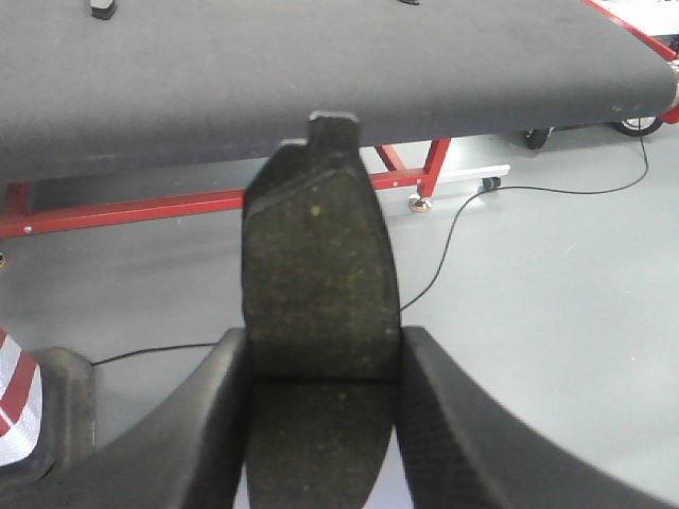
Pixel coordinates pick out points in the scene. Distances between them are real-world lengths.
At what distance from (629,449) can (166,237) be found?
1.377 meters

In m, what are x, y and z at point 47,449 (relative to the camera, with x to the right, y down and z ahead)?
(-0.554, 0.437, 1.064)

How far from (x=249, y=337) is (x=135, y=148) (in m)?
0.579

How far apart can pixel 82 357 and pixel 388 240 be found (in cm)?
132.7

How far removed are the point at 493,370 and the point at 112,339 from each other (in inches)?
39.02

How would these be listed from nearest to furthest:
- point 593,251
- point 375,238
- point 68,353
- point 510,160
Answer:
point 375,238, point 68,353, point 593,251, point 510,160

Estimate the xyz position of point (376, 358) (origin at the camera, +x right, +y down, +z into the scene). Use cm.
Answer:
(1.2, 2.8, 11.6)

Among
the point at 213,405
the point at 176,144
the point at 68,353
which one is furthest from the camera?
the point at 68,353

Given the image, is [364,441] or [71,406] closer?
[364,441]

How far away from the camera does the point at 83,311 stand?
1.405 m

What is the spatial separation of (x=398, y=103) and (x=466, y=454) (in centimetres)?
68.5

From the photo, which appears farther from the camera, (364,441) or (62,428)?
(62,428)

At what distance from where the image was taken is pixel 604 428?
1.293 metres

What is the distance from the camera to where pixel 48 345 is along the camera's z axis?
132.5 centimetres

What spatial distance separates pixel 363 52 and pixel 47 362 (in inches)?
39.40

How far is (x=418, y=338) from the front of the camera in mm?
115

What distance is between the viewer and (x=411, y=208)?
1.830 metres

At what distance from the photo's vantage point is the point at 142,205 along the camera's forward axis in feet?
5.054

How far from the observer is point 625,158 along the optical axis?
2.136 m

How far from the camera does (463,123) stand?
2.506 ft

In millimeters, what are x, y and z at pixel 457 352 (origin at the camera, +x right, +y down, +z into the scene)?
(362, 325, 1414)

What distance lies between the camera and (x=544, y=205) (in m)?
1.896
